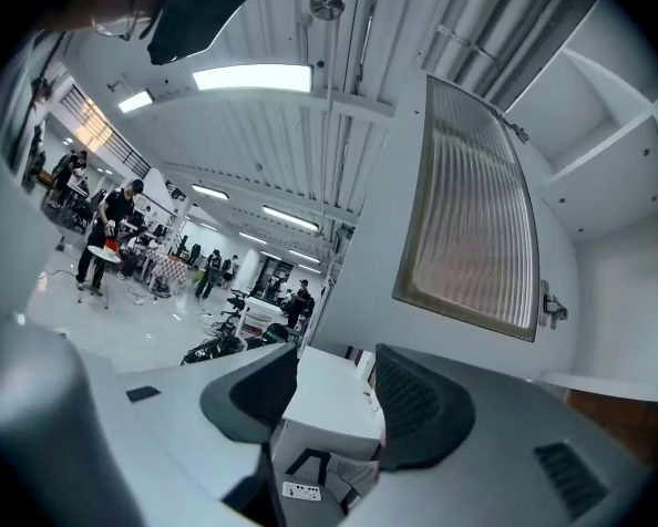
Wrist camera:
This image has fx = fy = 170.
1. Distance from camera: which is greater, the spot at (215, 219) or the spot at (348, 178)? Reply in plain English.
Between the spot at (215, 219) and the spot at (348, 178), the more distant from the lens is the spot at (215, 219).
2. Work out whether the spot at (340, 239) or the spot at (312, 190) is the more distant one. Reply in plain English.
Comparing how far the spot at (340, 239) and the spot at (312, 190) are from the camera, the farther is the spot at (340, 239).
3. What's the distance to the spot at (306, 255) from the camera position? Reply in plain English.
The distance from the camera to the spot at (306, 255) is 12.9 ft.
4. The spot at (203, 249) is how far from the camera? Reply in plain English.
The distance from the camera to the spot at (203, 249) comes out to 13.5 ft.
